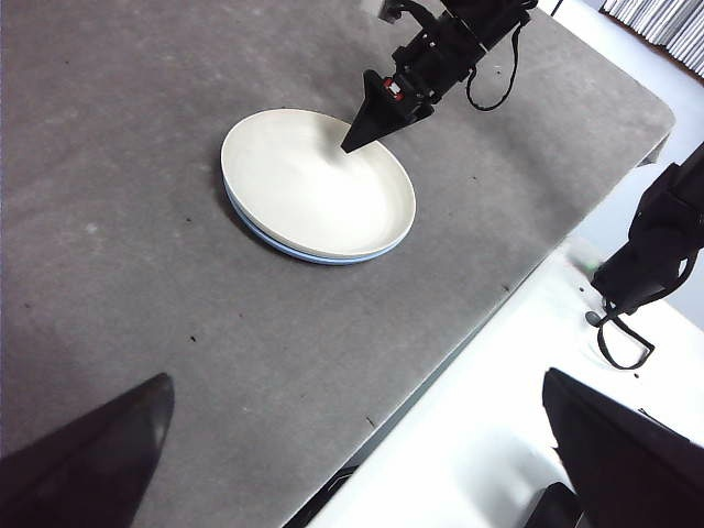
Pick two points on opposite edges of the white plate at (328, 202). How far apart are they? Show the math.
Real size ≈ 20.0 cm
Edges: (229, 132), (403, 236)
Size in pixels = √((403 − 229)² + (236 − 132)²) = 203 px
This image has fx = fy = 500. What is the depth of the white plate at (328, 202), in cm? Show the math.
Distance from the camera = focal length × real size ÷ size in pixels = 500 × 20.0 ÷ 203 = 49.3 cm
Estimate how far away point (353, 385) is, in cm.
42.5
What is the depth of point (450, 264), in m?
0.54
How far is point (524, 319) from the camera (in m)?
0.52
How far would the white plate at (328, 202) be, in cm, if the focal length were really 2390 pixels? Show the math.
Distance from the camera = focal length × real size ÷ size in pixels = 2390 × 20.0 ÷ 203 = 235.5 cm
